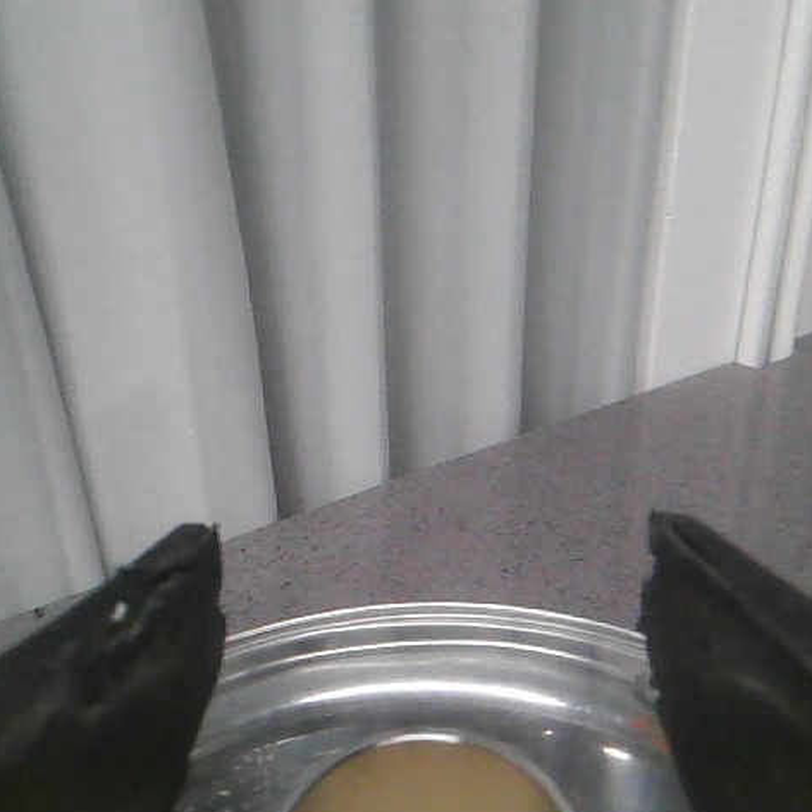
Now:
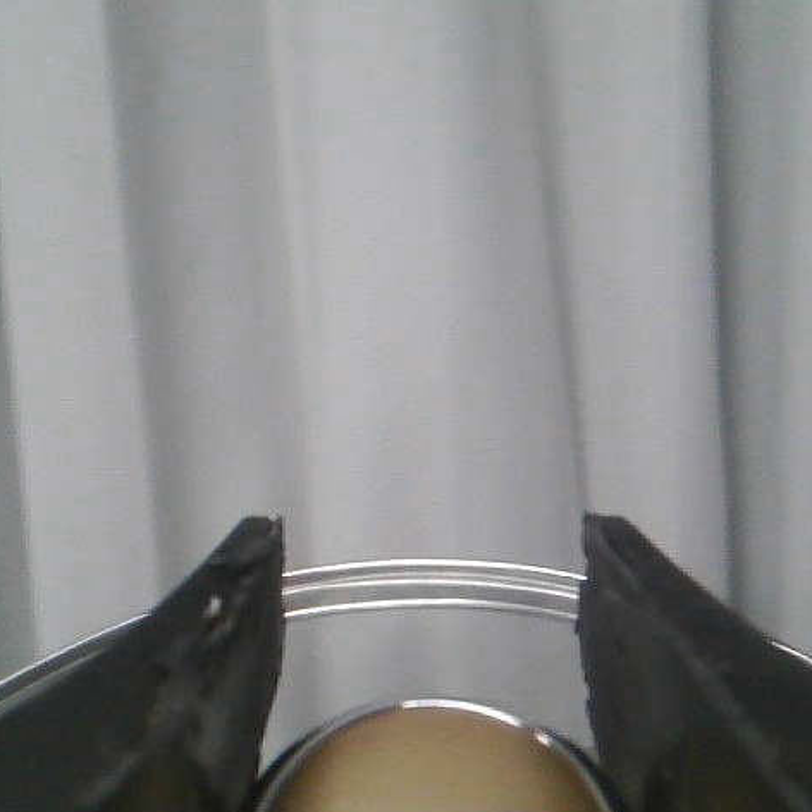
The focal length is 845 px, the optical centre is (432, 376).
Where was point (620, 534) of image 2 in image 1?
on the gripper
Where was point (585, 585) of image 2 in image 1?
on the gripper
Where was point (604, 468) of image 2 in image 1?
[60, 216]
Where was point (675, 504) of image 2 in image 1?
[170, 262]
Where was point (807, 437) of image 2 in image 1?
[337, 173]
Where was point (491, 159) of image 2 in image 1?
out of view
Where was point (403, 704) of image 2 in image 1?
moved
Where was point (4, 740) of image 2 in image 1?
on the gripper
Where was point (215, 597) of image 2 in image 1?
on the gripper
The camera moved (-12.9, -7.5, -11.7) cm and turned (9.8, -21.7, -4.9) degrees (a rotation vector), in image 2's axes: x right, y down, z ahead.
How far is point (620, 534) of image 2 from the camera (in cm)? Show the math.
Same point in image 1: it moves with the camera, so can't triangulate
Depth by eye ≈ 10.8 cm
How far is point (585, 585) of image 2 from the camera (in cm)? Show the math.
Same point in image 1: it moves with the camera, so can't triangulate
Depth by eye ≈ 11.7 cm
